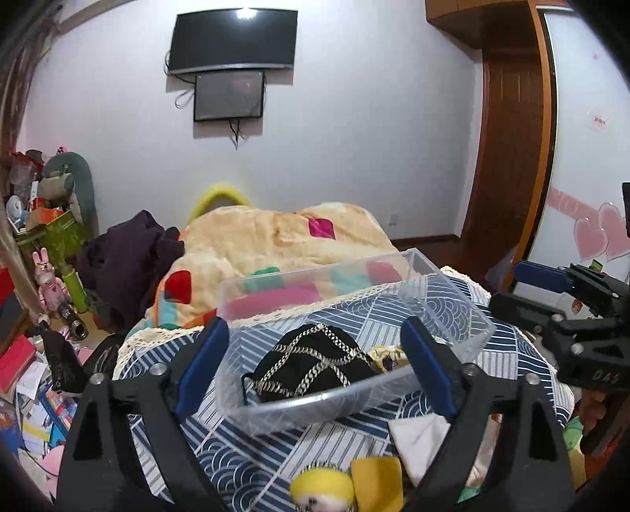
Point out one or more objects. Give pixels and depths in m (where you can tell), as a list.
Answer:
- clear plastic bin (465, 315)
- yellow sponge (376, 485)
- yellow floral scrunchie (388, 357): 0.216 m
- beige quilt (276, 240): 0.692 m
- yellow plush toy (321, 488)

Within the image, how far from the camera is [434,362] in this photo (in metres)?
0.079

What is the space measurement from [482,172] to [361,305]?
7.296 feet

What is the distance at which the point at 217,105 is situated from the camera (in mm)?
1063

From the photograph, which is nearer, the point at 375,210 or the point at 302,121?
the point at 302,121

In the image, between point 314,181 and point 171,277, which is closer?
point 171,277

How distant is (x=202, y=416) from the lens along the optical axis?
186 millimetres

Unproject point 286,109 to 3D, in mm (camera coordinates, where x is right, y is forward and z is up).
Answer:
(-176, 1258, 872)

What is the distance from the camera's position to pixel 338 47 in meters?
1.123

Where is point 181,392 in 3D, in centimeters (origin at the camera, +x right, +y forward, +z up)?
(-4.5, 6.3, -4.7)

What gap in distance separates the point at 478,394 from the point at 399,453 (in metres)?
0.145

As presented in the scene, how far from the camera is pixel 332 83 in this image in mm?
1247

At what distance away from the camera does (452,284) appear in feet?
0.805

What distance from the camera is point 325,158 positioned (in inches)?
58.45

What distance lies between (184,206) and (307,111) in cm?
96.1

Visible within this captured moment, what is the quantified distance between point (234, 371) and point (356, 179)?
1602 millimetres

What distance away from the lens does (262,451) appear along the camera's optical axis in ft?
0.530

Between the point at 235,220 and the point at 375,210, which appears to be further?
the point at 375,210
